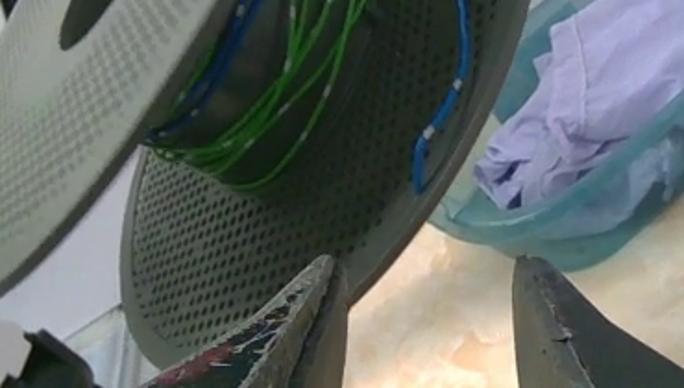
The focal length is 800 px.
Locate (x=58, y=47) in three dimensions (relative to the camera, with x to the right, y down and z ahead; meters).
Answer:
(-0.076, -0.040, 0.230)

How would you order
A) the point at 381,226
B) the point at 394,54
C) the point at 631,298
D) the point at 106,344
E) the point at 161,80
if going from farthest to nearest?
the point at 106,344 > the point at 631,298 > the point at 394,54 > the point at 381,226 > the point at 161,80

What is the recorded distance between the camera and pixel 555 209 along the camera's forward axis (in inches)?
18.86

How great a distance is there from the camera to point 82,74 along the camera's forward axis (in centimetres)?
19.7

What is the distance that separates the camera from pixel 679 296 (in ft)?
1.584

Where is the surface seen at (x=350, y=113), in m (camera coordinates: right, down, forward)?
(0.003, -0.022, 0.218)

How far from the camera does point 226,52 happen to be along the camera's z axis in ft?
0.670

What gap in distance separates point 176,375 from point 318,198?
12.0cm

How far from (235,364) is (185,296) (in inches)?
5.71

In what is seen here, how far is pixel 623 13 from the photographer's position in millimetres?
594

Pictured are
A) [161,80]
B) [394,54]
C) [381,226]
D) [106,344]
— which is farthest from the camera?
[106,344]

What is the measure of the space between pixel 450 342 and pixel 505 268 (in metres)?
0.072

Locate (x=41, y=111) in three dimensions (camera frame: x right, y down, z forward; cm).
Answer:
(-7.3, -2.1, 20.9)

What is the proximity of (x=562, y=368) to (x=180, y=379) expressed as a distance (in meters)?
0.043

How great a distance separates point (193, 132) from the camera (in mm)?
216

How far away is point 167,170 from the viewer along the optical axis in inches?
10.99

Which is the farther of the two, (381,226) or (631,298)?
(631,298)

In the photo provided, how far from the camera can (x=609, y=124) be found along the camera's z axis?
21.46 inches

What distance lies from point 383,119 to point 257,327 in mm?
105

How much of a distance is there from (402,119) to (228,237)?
0.221 ft

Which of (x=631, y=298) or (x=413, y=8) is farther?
(x=631, y=298)

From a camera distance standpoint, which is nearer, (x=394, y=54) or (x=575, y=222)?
(x=394, y=54)

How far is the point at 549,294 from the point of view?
116 millimetres
